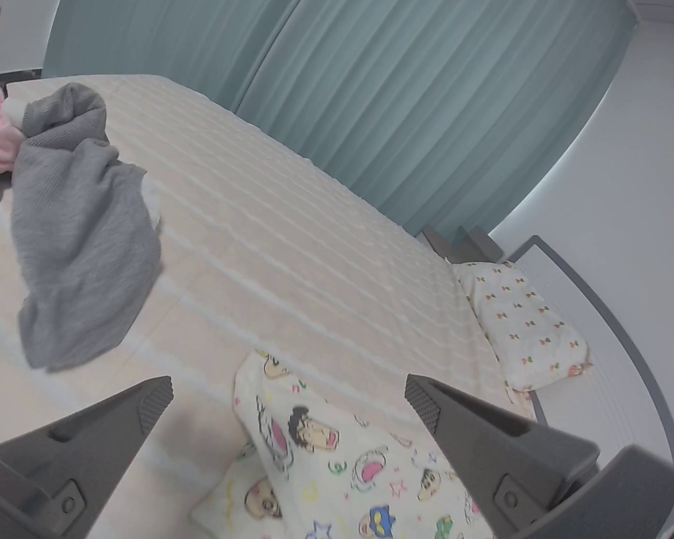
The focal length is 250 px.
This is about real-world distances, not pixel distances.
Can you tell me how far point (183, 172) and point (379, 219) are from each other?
2.579ft

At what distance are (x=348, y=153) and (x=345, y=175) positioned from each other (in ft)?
0.415

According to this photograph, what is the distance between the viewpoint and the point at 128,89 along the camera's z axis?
1.555 feet

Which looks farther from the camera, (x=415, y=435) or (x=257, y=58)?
(x=257, y=58)

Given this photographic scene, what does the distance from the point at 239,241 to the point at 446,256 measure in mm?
1248

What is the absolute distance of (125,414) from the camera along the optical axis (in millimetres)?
53

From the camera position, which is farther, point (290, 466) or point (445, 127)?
point (445, 127)

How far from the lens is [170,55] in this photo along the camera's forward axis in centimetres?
83.9

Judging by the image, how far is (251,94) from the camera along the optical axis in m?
1.032

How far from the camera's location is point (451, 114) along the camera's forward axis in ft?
3.722

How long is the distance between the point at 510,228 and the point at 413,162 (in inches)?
28.98

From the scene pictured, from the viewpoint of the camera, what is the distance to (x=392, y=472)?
9.83 inches

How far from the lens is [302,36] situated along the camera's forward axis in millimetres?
885

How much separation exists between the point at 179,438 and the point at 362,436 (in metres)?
0.193

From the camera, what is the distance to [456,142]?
122.5 cm

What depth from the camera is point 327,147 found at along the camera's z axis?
1230mm

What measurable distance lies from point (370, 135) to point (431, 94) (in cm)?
38.7

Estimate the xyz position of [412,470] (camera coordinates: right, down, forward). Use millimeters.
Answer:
(106, 252, 265)

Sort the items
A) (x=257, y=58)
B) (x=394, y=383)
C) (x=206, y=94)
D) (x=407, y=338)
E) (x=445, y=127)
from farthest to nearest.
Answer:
(x=445, y=127) > (x=206, y=94) > (x=257, y=58) > (x=407, y=338) > (x=394, y=383)

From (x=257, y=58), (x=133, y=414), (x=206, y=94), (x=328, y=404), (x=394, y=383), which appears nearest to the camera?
(x=133, y=414)

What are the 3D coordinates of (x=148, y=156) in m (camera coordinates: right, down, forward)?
(-0.344, -0.215, 0.349)

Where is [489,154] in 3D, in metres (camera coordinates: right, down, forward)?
(0.904, -0.639, 1.272)

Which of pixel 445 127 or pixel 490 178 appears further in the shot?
pixel 490 178
